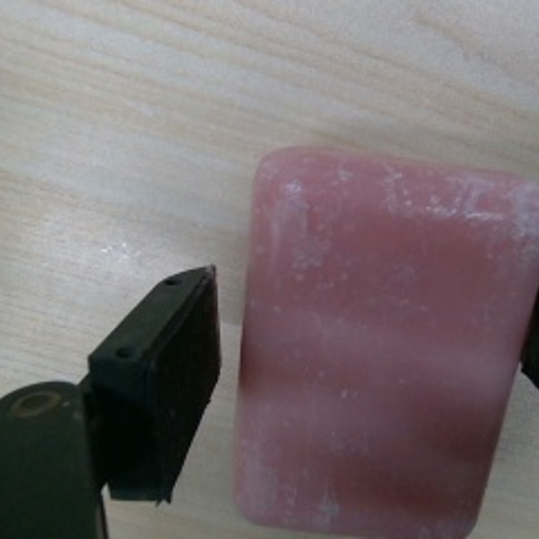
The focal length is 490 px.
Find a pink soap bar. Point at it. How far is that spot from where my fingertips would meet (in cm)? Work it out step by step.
Where the fingertips would meet: pixel (367, 297), depth ~ 11.2 cm
Pink soap bar: pixel (400, 243), depth ~ 7.3 cm
Forward = object depth - fingertip depth = 7.3 - 11.2 = -3.9 cm
Right of the fingertips ~ 0.2 cm
Down from the fingertips ~ -1.0 cm
Total distance = sqrt(forward**2 + right**2 + down**2) = sqrt((-3.9)**2 + 0.2**2 + (-1.0)**2) = 4.0 cm
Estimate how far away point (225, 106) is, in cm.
10.4
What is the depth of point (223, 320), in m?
0.118
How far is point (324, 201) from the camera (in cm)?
7.1
